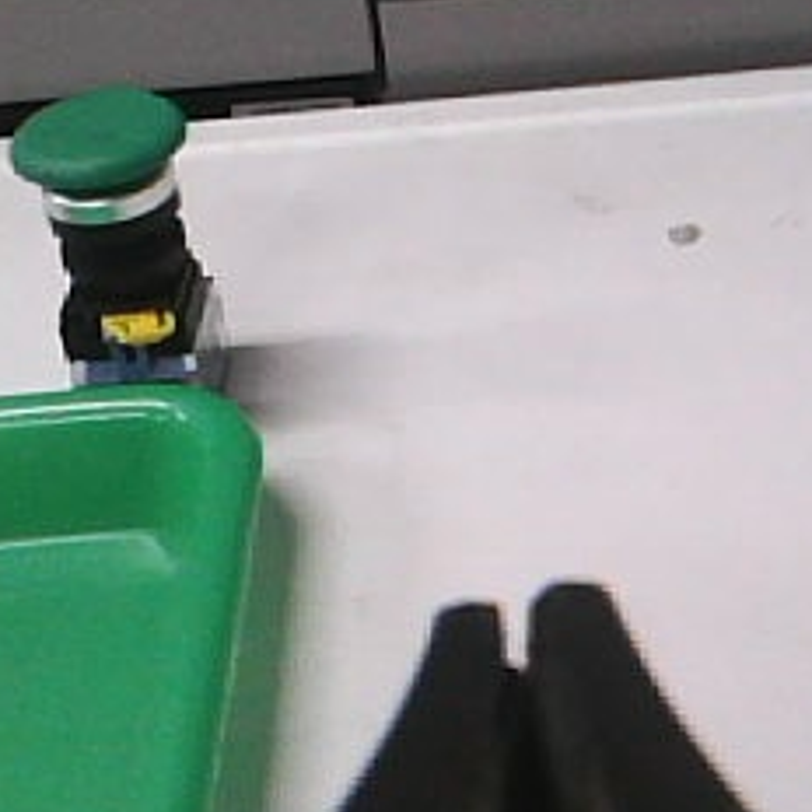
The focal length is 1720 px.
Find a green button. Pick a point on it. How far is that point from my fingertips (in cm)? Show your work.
Where the fingertips would meet: at (551, 726), depth ~ 11.7 cm
Green button: at (110, 138), depth ~ 37.4 cm
Forward = object depth - fingertip depth = 37.4 - 11.7 = 25.7 cm
Right of the fingertips ~ -8.9 cm
Down from the fingertips ~ -5.7 cm
Straight-line distance = sqrt(forward**2 + right**2 + down**2) = sqrt(25.7**2 + (-8.9)**2 + (-5.7)**2) = 27.8 cm
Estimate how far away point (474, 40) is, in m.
0.547
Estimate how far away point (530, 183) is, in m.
0.496
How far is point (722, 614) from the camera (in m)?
0.346
